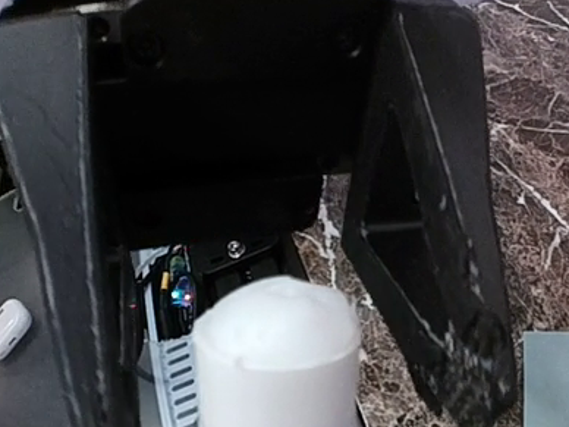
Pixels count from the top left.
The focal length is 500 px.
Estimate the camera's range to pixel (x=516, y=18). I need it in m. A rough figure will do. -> ~0.52 meters
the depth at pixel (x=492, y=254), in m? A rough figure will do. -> ~0.07 meters
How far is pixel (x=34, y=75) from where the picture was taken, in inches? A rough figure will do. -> ~3 inches
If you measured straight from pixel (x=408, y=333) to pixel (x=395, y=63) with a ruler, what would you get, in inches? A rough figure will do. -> ~2 inches
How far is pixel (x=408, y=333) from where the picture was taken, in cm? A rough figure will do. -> ~9 centimeters
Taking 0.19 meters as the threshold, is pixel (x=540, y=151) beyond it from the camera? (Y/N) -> Y
